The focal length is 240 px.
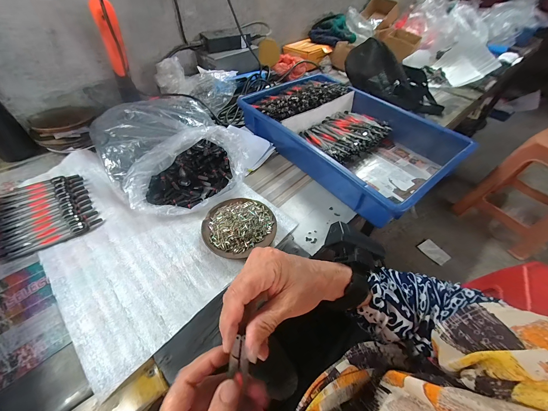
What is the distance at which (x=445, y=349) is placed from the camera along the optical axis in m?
0.26

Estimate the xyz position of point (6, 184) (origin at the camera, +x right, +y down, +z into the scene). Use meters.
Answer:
(-0.499, -0.039, 0.443)

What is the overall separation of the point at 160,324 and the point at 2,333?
0.610 ft

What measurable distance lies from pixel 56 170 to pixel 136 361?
16.42 inches

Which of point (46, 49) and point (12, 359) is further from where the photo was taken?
point (46, 49)

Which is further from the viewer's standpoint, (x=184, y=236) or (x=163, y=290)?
(x=184, y=236)

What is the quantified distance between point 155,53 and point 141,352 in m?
0.67

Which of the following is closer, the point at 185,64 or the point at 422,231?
the point at 185,64

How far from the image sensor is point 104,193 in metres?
0.42

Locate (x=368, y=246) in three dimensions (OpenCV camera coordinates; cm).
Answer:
(11.1, 4.8, 27.8)

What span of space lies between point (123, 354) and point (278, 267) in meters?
0.21

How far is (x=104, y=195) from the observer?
42.2cm

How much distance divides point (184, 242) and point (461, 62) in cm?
117.7

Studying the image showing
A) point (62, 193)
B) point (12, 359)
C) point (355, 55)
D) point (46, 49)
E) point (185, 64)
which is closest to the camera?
point (12, 359)

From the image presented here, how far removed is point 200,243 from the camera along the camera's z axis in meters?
0.37

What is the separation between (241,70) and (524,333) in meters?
0.80

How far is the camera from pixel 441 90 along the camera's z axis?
2.651ft

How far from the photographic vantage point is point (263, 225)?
1.243 feet

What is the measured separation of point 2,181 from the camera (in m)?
0.45

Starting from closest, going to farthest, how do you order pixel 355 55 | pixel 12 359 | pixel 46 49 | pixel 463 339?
pixel 463 339, pixel 12 359, pixel 46 49, pixel 355 55

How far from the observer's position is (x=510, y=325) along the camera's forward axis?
218 mm

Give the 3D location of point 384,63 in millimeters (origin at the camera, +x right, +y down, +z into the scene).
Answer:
(327, -421, 702)

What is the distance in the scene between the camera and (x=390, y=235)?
119.7cm
